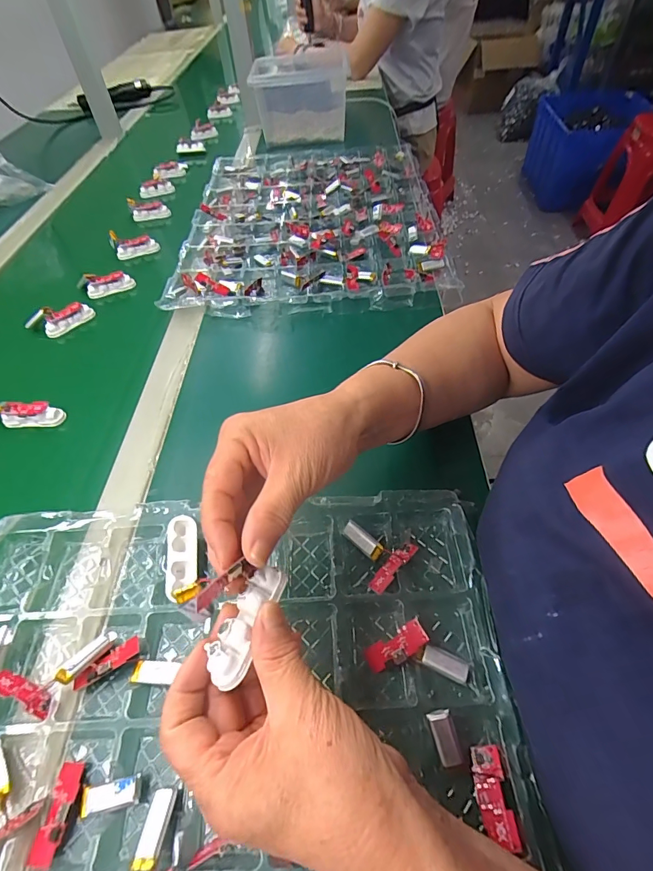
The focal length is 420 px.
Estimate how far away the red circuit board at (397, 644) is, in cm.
27.1
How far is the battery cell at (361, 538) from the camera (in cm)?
32.1
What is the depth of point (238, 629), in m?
0.209
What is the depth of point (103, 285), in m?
0.559
